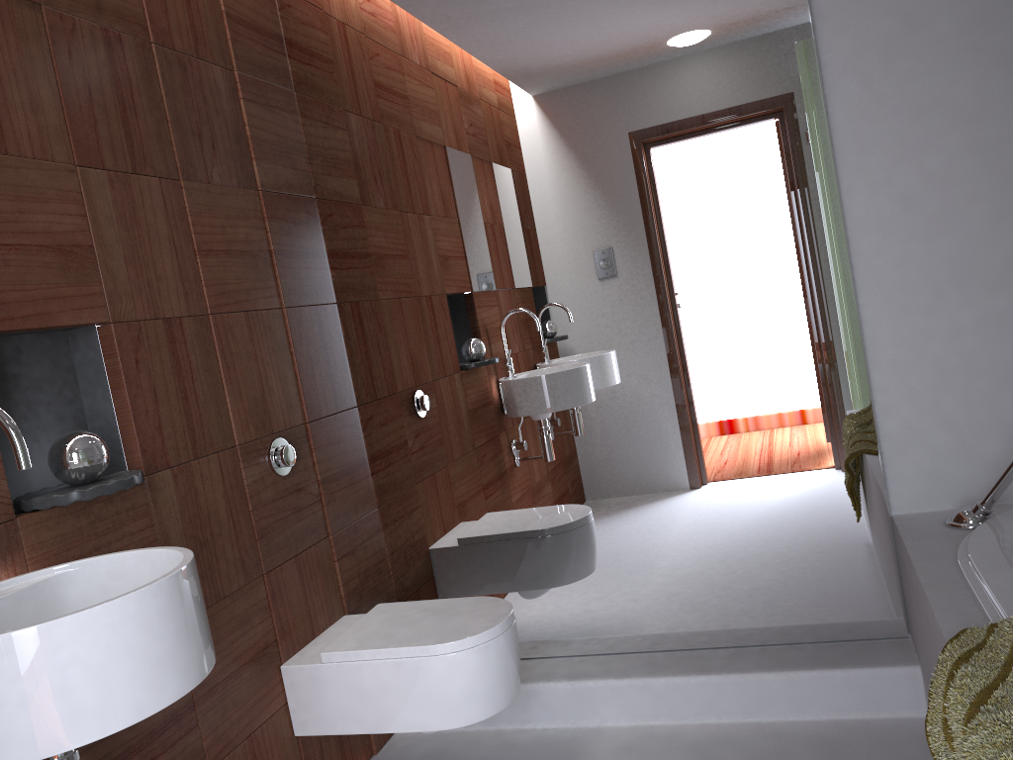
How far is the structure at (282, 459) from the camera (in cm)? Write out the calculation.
Endpoints: (282, 437), (282, 476)
Physical span ≈ 9.9 cm
Apparent span = 476 − 437 = 39 px
Focal length ≈ 880 px
Distance from the camera = focal length × physical span ÷ apparent span = 880 × 9.9 ÷ 39 = 223.4 cm
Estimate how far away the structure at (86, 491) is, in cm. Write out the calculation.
Endpoints: (13, 505), (143, 477)
Physical span ≈ 24.8 cm
Apparent span = √((143 − 13)² + (505 − 477)²) = 133 px
Distance from the camera = focal length × physical span ÷ apparent span = 880 × 24.8 ÷ 133 = 164.1 cm
